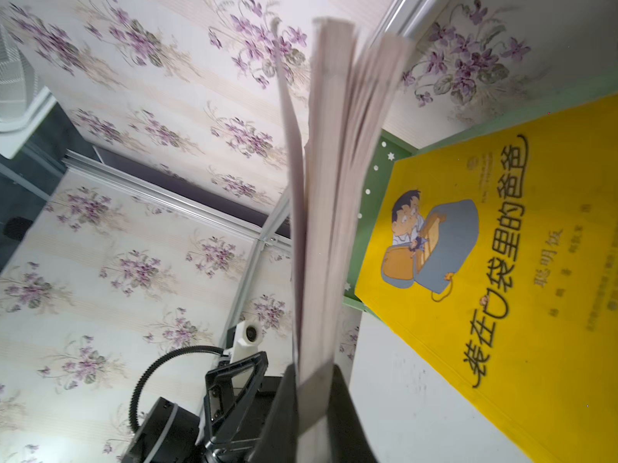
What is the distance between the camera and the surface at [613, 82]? The distance from the camera to the surface at [613, 82] comes out to 0.114 m.
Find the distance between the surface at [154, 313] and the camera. In camera coordinates, the surface at [154, 313] has a depth of 0.709 m.
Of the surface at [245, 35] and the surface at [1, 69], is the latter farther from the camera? Yes
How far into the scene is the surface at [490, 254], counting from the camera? Measured from the camera, the surface at [490, 254] is 0.145 m away.
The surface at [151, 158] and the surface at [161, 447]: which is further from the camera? Comparing the surface at [161, 447] and the surface at [151, 158], the more distant object is the surface at [151, 158].
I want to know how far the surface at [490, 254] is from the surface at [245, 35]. distance from the surface at [490, 254] to the surface at [245, 35] is roughly 0.362 m
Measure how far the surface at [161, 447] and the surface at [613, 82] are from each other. From the surface at [161, 447] to the surface at [613, 82] it is 0.490 m.
